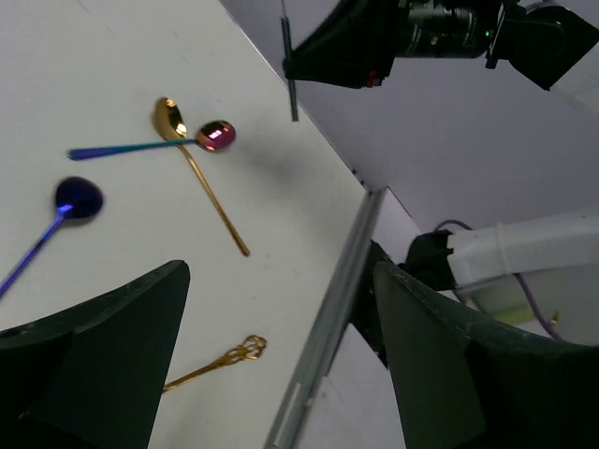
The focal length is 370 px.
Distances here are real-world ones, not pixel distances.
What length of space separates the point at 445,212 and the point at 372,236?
0.776 feet

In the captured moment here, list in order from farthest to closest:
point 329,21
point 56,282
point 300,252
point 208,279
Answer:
point 300,252
point 208,279
point 329,21
point 56,282

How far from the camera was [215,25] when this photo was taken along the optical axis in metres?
0.60

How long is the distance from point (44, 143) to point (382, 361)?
50.5 centimetres

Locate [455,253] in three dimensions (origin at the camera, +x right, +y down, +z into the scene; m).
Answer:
(0.218, 0.033, 0.491)

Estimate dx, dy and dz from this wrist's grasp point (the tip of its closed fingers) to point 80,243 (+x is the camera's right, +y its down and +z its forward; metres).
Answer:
(-0.178, -0.003, 0.165)

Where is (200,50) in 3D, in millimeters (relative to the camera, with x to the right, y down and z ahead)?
(-136, -265, 542)

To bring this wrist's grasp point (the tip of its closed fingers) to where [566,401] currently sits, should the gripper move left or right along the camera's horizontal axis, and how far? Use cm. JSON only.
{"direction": "right", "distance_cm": 4.2}

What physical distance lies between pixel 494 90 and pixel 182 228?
0.58 meters

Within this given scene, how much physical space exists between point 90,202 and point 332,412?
35.5 centimetres

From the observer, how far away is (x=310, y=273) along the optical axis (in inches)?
20.54

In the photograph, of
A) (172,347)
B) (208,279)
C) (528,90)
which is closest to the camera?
(172,347)

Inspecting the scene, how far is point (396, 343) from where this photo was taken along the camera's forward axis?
11.6 cm

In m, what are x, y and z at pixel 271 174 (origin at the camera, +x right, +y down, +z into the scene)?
(-0.031, -0.080, 0.547)

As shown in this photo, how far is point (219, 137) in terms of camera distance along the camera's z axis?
1.522 ft

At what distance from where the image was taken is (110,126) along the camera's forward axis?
382mm

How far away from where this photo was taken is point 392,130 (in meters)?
0.73

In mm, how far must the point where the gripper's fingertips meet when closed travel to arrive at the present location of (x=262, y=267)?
314

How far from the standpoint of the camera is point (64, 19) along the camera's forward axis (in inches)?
15.43

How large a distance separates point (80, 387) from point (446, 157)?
2.509ft

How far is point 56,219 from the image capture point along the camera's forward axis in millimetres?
303

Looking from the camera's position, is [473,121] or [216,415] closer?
[216,415]

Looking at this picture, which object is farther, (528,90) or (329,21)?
(528,90)

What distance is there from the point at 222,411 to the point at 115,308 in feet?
0.98

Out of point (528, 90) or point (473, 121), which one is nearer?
point (528, 90)

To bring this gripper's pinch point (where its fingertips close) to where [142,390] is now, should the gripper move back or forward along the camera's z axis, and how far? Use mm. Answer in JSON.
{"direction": "back", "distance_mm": 42}

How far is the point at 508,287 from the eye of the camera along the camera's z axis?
34.42 inches
